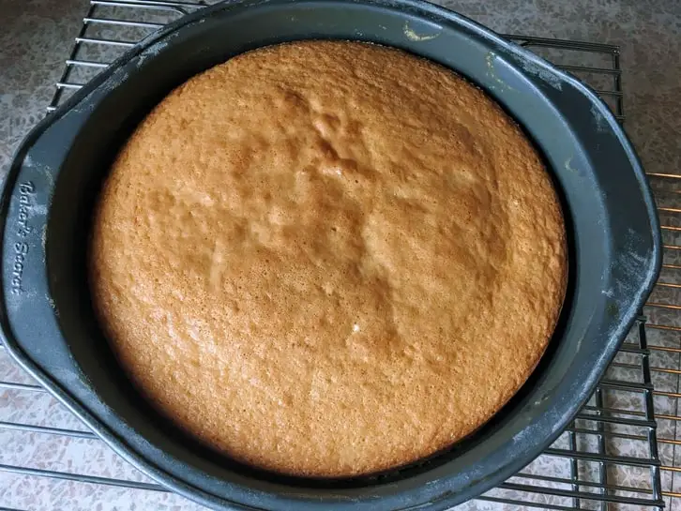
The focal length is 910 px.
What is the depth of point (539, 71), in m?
0.451
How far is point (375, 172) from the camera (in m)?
0.433
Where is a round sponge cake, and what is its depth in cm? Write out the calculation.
Pixel: (329, 259)
Edge pixels: (89, 255), (566, 263)
Size in pixels = √((566 - 89)² + (263 - 255)²) = 477 px
Real size ≈ 22.3 cm
Depth = focal length · real size / size in pixels = 910 · 22.3 / 477 = 42.5 cm
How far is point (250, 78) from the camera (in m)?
0.460
